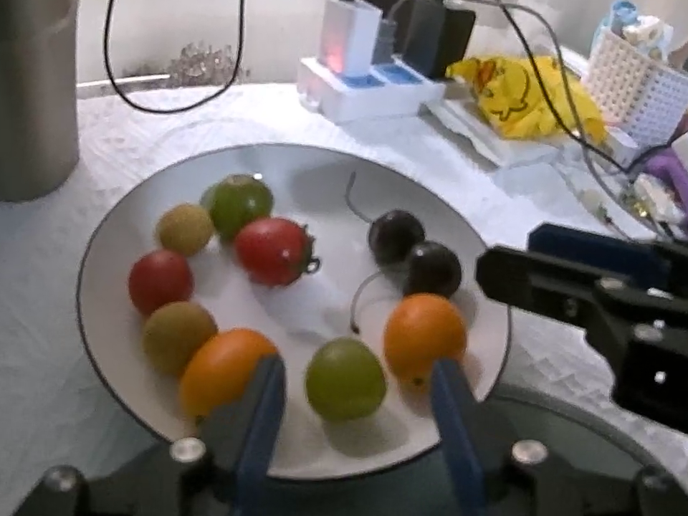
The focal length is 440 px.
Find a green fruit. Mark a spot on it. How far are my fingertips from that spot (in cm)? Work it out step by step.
Where the fingertips would meet: pixel (352, 374), depth ~ 13.1 cm
Green fruit: pixel (343, 374), depth ~ 14.4 cm
Forward = object depth - fingertip depth = 14.4 - 13.1 = 1.3 cm
Right of the fingertips ~ -0.3 cm
Down from the fingertips ~ 0.4 cm
Distance = sqrt(forward**2 + right**2 + down**2) = sqrt(1.3**2 + (-0.3)**2 + 0.4**2) = 1.4 cm
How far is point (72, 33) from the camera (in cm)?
17.5
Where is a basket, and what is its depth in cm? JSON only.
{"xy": [642, 96], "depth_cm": 33.8}
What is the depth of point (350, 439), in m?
0.14
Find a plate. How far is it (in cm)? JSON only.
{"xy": [299, 316], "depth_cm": 18.7}
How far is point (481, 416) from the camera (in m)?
0.09
